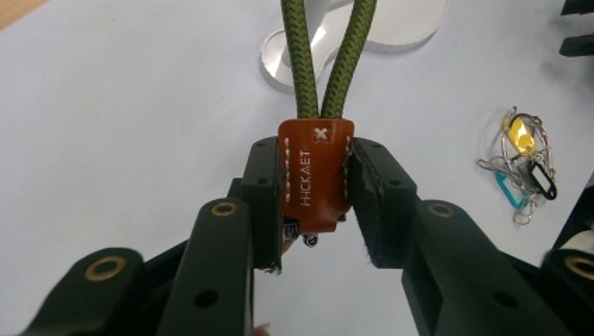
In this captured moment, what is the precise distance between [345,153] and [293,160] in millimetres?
18

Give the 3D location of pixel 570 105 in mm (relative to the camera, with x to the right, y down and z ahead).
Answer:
(330, -76, 364)

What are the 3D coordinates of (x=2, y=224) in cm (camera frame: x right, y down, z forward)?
(-21.1, 4.0, 21.6)

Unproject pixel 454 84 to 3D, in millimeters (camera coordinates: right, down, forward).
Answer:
(171, -91, 329)

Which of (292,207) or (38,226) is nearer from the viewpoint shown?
(292,207)

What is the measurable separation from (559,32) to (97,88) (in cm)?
52.2

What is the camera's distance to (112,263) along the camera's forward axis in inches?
2.41

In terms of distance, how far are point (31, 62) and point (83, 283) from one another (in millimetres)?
271

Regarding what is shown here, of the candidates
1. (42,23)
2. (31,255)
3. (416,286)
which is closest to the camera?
(416,286)

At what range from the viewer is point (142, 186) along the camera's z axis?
242 mm

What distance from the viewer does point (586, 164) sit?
13.94 inches

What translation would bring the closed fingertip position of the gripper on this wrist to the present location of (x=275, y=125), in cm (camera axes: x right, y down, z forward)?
(-2.4, -3.4, 16.8)

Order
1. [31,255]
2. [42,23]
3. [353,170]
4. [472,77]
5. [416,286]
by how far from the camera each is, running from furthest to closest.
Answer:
[472,77] → [42,23] → [31,255] → [353,170] → [416,286]

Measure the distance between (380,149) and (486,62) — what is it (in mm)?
329

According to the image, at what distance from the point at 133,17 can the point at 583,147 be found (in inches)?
19.77

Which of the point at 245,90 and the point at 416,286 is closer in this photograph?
the point at 416,286

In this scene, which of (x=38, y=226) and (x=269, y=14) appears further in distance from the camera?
(x=269, y=14)

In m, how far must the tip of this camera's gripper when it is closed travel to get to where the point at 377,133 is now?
0.21

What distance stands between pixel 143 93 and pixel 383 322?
0.29 metres

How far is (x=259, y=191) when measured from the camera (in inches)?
3.12

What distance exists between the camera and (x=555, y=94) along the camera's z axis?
361mm

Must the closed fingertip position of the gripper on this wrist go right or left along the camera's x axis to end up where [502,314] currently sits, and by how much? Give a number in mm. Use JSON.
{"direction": "right", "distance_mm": 29}

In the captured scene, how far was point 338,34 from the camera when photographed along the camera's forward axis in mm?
292

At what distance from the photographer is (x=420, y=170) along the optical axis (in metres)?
0.30

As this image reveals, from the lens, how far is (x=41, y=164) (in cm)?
22.8

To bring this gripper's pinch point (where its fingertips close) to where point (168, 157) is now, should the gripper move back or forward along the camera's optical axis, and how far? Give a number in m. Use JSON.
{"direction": "forward", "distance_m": 0.143}

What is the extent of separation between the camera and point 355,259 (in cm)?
27.1
